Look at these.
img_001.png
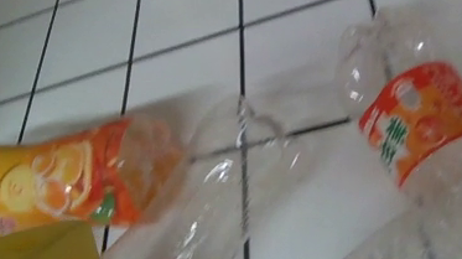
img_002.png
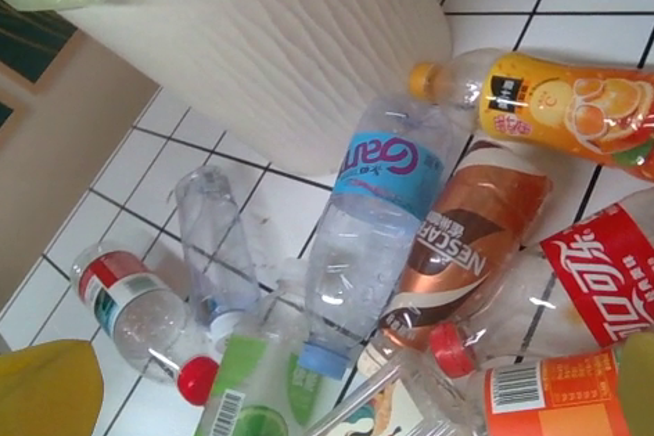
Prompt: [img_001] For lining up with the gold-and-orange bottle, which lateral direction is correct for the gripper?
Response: left

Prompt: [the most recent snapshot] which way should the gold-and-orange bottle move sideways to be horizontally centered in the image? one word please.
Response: left

